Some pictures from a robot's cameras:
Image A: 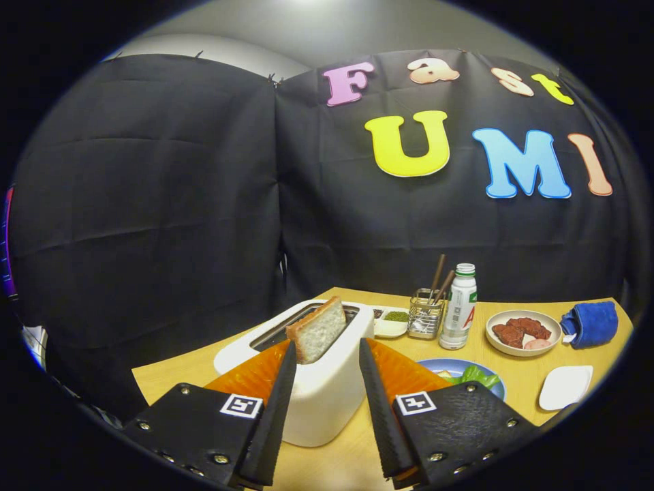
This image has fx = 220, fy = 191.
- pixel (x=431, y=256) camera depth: 0.703 meters
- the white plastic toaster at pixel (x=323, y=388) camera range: 0.151 meters
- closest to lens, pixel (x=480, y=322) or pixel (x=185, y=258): pixel (x=480, y=322)
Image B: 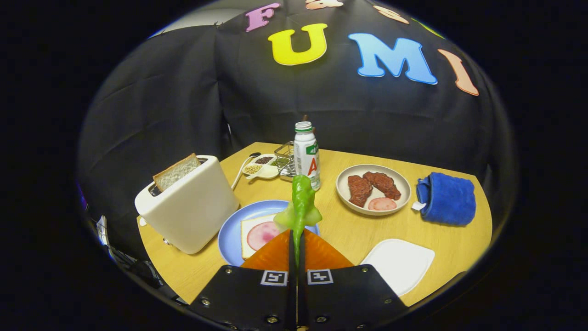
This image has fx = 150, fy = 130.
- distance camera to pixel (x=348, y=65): 0.437 meters
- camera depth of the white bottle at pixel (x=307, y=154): 0.347 meters
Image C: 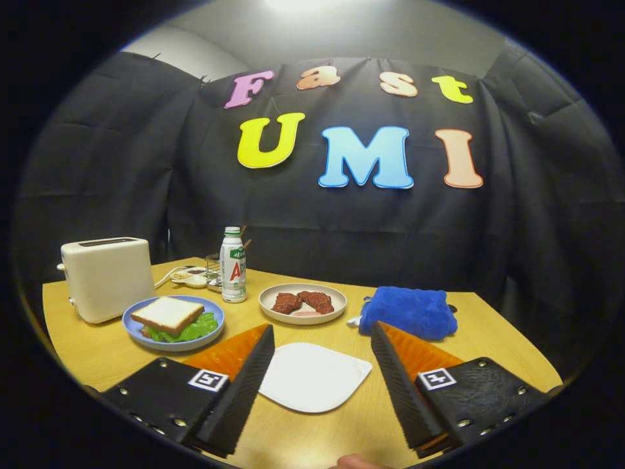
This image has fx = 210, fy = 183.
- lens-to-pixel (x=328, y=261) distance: 0.782 meters
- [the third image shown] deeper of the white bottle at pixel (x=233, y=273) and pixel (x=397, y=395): the white bottle at pixel (x=233, y=273)
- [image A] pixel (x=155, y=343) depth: 0.564 meters
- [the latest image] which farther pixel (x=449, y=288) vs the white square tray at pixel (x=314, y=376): pixel (x=449, y=288)
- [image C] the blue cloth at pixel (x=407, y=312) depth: 0.338 meters
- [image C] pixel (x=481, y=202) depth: 0.616 meters
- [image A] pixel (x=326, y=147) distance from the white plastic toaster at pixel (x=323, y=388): 0.938 meters
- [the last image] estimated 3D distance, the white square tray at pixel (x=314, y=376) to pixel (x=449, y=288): 0.679 meters
